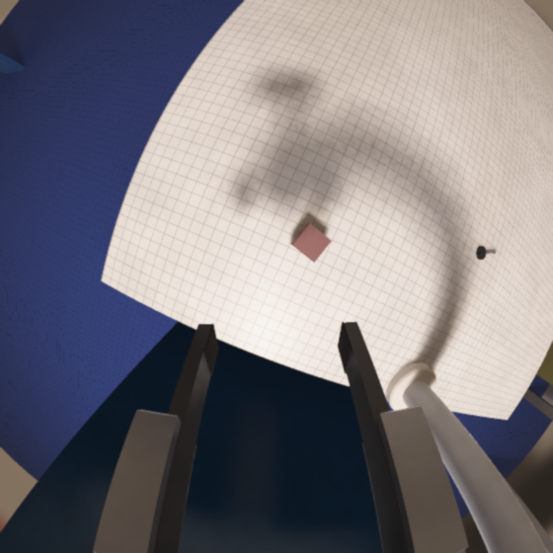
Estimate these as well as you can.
1. Which has more distance from the camera: the spot at 262,466 or the cube located at 311,242? Answer in a sentence.
The spot at 262,466 is the more distant one.
2. Which has more distance from the camera: the spot at 292,415 or the key located at 483,252? Answer in a sentence.
The spot at 292,415 is the more distant one.
3. Which has more distance from the camera: the spot at 197,28 or the spot at 255,269? Answer in a sentence.
The spot at 197,28 is the more distant one.
4. Which has more distance from the camera: the spot at 421,75 or the spot at 25,330? Answer in a sentence.
The spot at 25,330 is the more distant one.
5. the depth at the spot at 113,407? Roughly is fine. Tell me briefly.
45cm or so.
